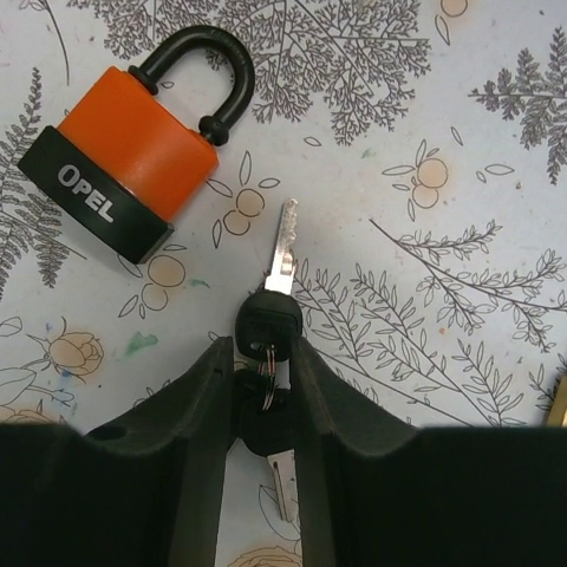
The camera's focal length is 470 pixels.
Seen from the camera, in which direction would pushing the orange padlock sideways never bring it nearer to the small silver key at (279, 280): right or left?
left
If something is placed just right of the small silver key at (279, 280) in the picture, is it on the side of the small silver key at (279, 280) that faces the orange padlock?
no
